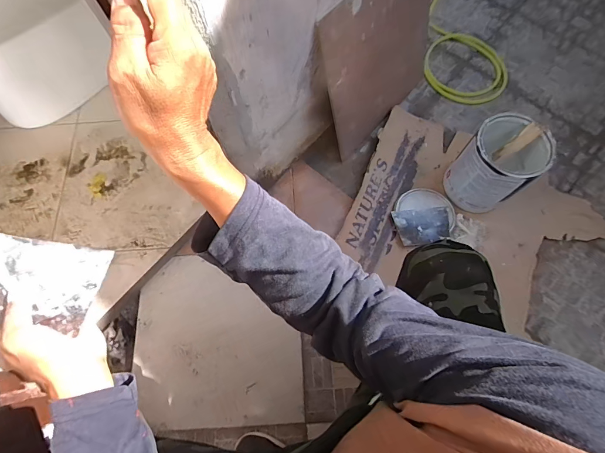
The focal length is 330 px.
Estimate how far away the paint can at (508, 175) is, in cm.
81.3
